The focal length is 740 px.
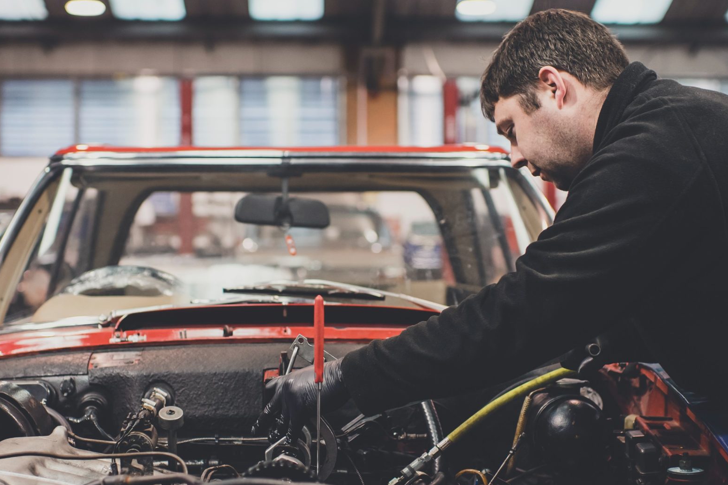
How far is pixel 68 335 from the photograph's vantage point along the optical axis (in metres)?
2.00

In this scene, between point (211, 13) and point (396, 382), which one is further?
point (211, 13)

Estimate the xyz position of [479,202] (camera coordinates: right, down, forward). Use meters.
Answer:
(0.42, -0.15, 2.79)

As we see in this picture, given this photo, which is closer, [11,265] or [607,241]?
[607,241]

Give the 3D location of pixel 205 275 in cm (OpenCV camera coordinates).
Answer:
(-66, 14, 301)

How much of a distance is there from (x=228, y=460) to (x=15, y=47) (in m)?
14.4

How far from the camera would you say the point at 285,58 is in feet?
46.9

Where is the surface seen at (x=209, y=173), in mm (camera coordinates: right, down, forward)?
(-539, -240, 2553)

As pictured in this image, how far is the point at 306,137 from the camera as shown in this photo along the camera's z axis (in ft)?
47.3

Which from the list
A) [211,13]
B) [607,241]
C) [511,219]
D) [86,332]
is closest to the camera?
[607,241]

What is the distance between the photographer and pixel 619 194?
1341mm

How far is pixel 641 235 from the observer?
1331mm

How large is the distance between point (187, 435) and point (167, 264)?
4.99ft

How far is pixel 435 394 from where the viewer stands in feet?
4.62

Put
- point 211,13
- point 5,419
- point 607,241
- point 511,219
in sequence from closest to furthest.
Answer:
point 607,241 → point 5,419 → point 511,219 → point 211,13

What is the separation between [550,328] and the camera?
135 centimetres

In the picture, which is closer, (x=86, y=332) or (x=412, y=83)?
(x=86, y=332)

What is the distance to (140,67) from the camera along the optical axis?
14.0 metres

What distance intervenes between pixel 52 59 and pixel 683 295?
14.7m

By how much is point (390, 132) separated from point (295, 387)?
1313 centimetres

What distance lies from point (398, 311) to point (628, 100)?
86 cm

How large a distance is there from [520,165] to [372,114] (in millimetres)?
12787

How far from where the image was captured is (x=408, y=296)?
230 cm
